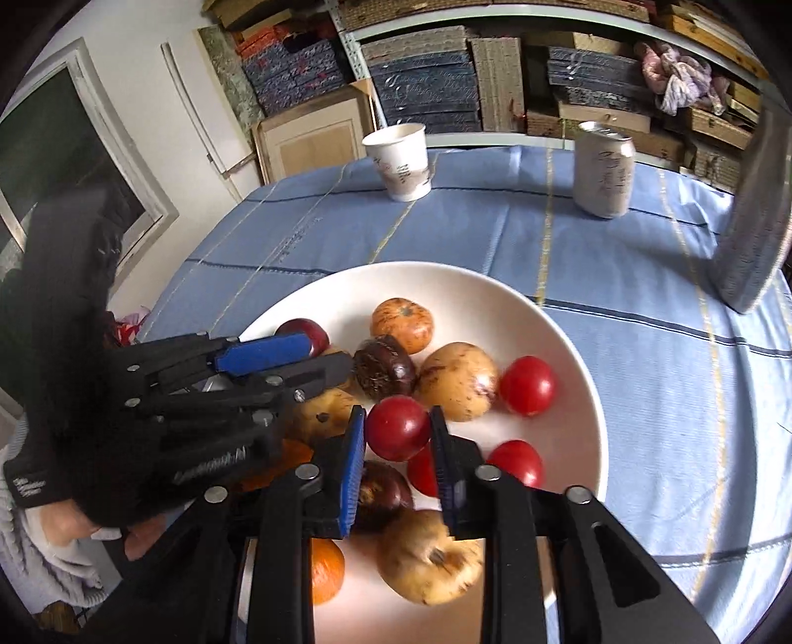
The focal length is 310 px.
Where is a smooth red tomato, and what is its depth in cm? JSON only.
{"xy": [421, 463], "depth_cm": 13.3}
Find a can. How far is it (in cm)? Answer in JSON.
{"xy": [603, 150], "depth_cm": 18.7}
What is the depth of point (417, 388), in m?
0.162
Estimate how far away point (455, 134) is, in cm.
97.6
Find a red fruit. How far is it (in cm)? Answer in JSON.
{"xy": [397, 423], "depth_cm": 10.9}
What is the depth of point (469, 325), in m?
0.194
